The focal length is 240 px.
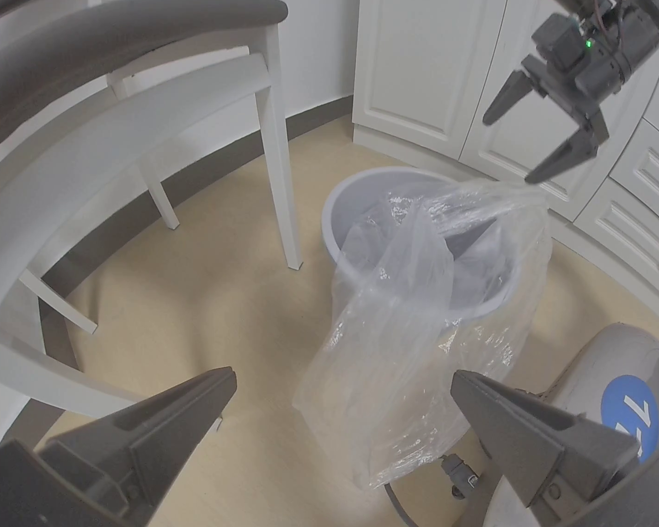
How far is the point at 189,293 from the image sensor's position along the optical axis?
0.460 metres

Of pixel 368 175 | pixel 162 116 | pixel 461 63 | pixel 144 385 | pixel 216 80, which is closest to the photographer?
pixel 162 116

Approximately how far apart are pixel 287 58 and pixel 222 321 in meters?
0.819

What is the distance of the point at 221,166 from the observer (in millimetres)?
686

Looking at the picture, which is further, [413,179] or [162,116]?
[413,179]

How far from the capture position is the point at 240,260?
51.3 centimetres

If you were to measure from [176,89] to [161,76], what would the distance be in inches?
20.18

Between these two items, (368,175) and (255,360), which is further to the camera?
(255,360)

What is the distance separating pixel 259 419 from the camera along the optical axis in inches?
12.91

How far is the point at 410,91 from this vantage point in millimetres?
581

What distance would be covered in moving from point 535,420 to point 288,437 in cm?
36.7

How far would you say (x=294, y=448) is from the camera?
30.4 cm

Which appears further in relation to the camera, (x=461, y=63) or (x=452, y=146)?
(x=452, y=146)

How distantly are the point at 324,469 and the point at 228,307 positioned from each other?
32.7 cm

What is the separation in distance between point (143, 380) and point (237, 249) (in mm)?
333

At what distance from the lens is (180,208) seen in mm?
622

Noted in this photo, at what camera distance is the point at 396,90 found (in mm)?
606

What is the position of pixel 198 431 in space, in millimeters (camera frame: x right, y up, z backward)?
(-46, -59, -67)

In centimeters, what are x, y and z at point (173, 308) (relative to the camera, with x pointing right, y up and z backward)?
(-31.9, -9.4, -43.7)

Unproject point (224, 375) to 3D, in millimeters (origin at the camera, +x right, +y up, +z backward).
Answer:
(-42, -45, -87)

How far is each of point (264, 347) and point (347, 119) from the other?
1035mm

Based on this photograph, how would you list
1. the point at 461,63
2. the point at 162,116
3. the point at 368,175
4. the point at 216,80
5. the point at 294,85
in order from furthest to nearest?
the point at 294,85
the point at 461,63
the point at 368,175
the point at 216,80
the point at 162,116

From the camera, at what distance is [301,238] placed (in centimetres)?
55.5
